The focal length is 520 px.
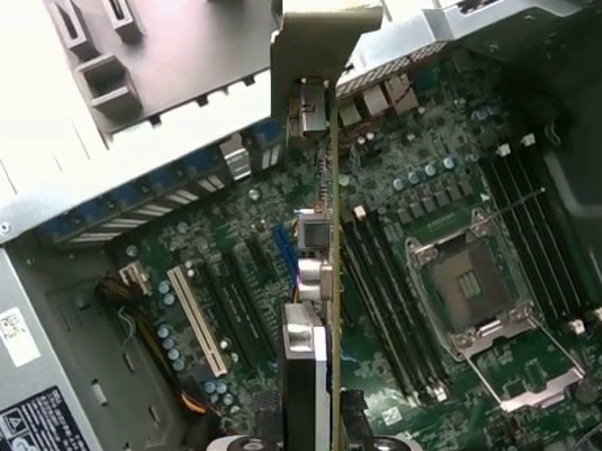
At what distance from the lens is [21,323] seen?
0.766ft

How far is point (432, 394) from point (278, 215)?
0.181 metres

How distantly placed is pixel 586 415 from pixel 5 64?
1.755ft

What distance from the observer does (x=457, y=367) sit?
396 mm

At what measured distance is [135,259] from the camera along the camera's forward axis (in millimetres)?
381

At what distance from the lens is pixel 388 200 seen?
395mm

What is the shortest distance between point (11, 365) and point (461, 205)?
1.042 feet

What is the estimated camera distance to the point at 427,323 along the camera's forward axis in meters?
0.395

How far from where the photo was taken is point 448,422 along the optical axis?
397 mm

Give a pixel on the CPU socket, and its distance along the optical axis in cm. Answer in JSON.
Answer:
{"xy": [477, 290], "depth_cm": 39.8}

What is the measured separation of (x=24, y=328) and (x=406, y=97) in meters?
0.280

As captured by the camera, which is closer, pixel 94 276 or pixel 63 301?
pixel 63 301

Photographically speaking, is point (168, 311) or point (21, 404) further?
point (168, 311)

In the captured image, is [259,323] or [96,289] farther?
[259,323]

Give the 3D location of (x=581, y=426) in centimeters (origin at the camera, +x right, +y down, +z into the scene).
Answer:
(22.2, 15.9, 40.6)

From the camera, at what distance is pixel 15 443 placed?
232 mm

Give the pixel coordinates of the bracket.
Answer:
(321,34)

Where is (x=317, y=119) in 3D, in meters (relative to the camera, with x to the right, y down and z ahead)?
(0.004, -0.028, 0.140)

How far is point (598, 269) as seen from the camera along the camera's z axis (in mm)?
400
